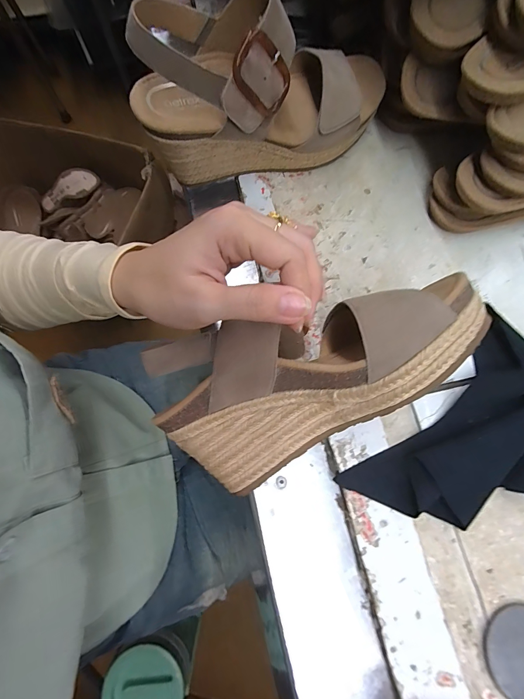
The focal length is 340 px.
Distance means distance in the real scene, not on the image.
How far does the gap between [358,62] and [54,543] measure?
465 mm

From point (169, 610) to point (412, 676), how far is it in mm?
260

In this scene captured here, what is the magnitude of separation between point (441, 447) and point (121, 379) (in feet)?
1.151

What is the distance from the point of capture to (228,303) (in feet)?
0.559

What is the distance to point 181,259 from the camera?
0.177 meters

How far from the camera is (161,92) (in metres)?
0.249

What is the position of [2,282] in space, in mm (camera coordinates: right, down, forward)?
(-195, -51, 245)

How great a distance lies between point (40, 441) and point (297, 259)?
19.8 cm

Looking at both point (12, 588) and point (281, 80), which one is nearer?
point (12, 588)

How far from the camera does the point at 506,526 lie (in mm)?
271

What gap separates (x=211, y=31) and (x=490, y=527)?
433mm

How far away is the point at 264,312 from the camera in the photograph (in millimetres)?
174

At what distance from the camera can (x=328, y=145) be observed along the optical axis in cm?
29.7

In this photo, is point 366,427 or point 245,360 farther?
point 366,427

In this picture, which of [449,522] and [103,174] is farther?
[103,174]

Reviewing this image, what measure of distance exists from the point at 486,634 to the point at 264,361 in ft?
0.804

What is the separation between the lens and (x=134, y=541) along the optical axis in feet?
1.103

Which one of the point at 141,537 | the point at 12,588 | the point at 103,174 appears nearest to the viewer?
the point at 12,588

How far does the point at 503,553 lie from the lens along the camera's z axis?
0.871 ft

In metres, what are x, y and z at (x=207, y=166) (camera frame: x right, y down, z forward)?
(-0.051, -0.170, 0.298)

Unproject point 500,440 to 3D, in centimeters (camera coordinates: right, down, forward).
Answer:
(18.2, 6.9, 26.9)

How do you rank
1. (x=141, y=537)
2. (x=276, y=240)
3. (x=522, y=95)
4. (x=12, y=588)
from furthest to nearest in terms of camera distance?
(x=141, y=537), (x=522, y=95), (x=12, y=588), (x=276, y=240)

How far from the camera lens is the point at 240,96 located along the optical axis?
0.229m
